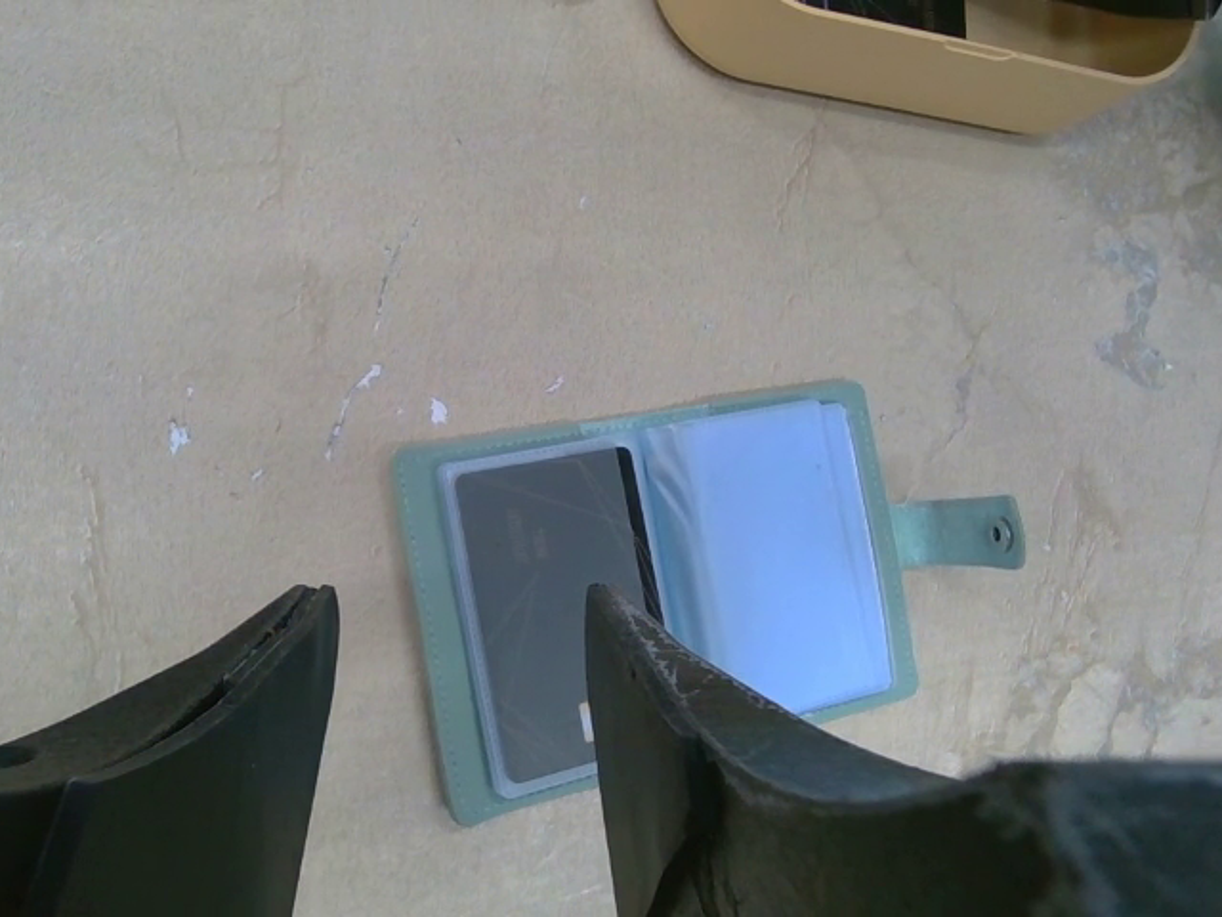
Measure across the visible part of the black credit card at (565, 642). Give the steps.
True span: about 8.6 cm
Opposite edges: (537, 458), (585, 764)
Span in the image = sqrt((585 - 537)^2 + (764 - 458)^2) = 310 px
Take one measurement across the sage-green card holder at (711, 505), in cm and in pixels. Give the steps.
True span: about 17.6 cm
Opposite edges: (423, 638), (1024, 541)
Span in the image = sqrt((1024 - 423)^2 + (638 - 541)^2) = 609 px
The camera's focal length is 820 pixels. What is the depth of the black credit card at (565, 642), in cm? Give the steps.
Depth = focal length * true span / span in the image = 820 * 8.6 / 310 = 22.7 cm
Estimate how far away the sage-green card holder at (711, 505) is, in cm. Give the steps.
Depth = focal length * true span / span in the image = 820 * 17.6 / 609 = 23.7 cm
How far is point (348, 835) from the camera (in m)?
0.219
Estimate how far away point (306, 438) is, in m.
0.226
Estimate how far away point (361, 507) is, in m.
0.228
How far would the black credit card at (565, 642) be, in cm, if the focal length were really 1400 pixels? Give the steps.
Depth = focal length * true span / span in the image = 1400 * 8.6 / 310 = 38.8 cm
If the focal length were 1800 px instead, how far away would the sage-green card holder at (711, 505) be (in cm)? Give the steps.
Depth = focal length * true span / span in the image = 1800 * 17.6 / 609 = 52.0 cm
